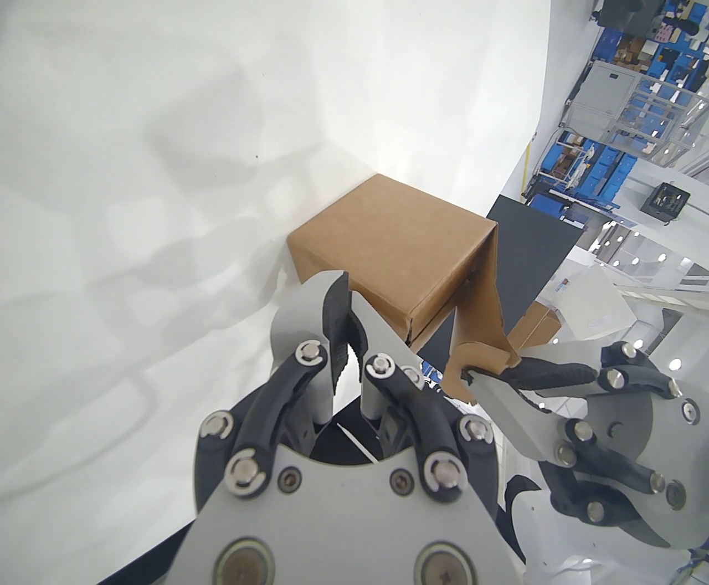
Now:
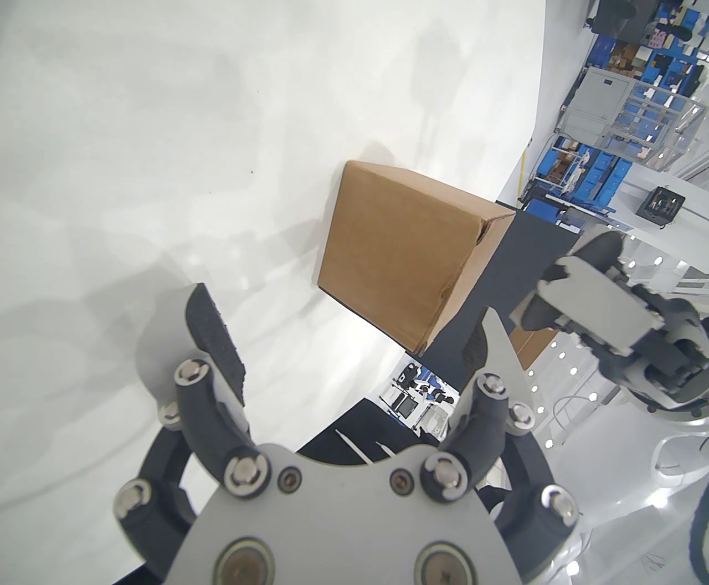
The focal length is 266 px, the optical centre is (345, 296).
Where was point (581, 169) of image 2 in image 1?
[586, 164]
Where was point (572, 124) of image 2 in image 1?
[577, 118]
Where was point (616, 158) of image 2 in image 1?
[621, 153]
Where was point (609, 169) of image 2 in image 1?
[614, 165]
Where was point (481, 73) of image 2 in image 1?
[486, 62]
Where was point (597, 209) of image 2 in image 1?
[601, 205]
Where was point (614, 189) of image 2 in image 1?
[619, 184]
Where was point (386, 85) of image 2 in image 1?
[391, 71]
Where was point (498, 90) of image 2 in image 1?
[503, 79]
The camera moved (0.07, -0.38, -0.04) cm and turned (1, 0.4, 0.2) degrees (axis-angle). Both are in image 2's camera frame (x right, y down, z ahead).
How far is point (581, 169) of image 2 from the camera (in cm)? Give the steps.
Same point in image 1: (586, 164)
Lens distortion: too large to triangulate
Depth by eye: about 544.7 cm
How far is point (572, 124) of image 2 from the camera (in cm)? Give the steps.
Same point in image 1: (577, 118)
Lens distortion: too large to triangulate
Depth by eye: about 455.8 cm
